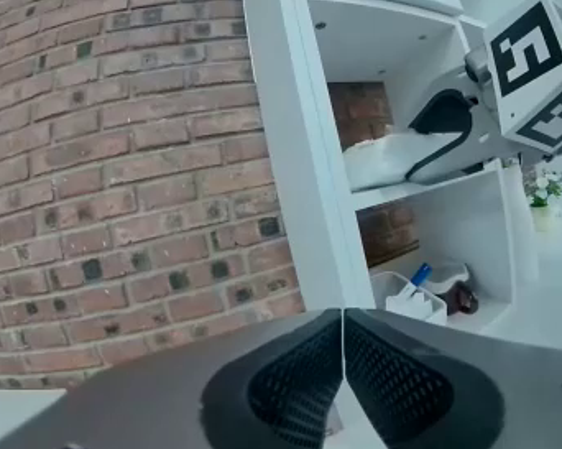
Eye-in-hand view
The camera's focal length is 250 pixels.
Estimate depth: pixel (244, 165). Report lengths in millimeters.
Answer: about 517 millimeters
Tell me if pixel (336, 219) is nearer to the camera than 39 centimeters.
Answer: yes
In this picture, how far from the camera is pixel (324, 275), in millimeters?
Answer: about 289 millimeters
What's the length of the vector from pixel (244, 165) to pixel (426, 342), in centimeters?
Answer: about 49.1 centimeters
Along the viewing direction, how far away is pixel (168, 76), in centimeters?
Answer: about 47.3 centimeters
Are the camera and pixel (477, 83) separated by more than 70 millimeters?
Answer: yes
